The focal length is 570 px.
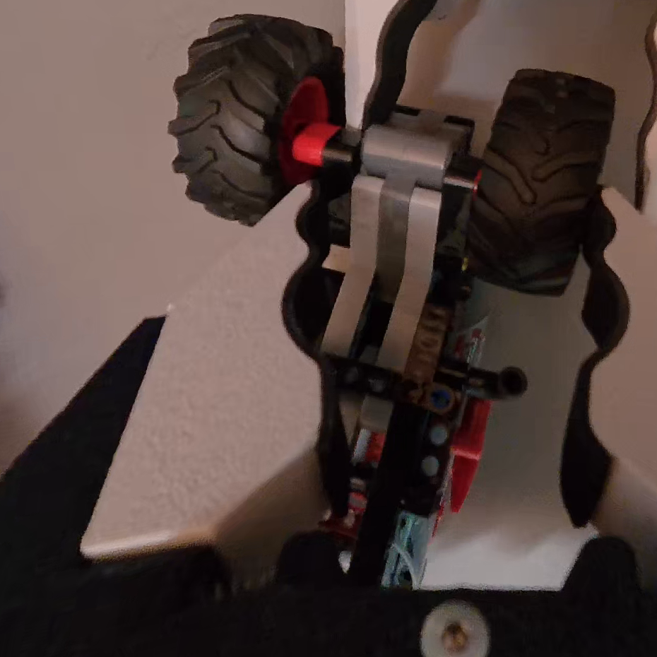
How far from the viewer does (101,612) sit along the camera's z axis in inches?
2.61

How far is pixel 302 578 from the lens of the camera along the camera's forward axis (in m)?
0.064

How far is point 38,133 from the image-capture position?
0.895ft

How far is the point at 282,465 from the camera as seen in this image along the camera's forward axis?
0.245 ft

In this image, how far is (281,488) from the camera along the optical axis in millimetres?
73

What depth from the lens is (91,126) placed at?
0.865 ft

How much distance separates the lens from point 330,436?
0.254 ft

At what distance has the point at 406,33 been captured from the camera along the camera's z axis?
0.139 meters

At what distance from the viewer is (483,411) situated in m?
0.158
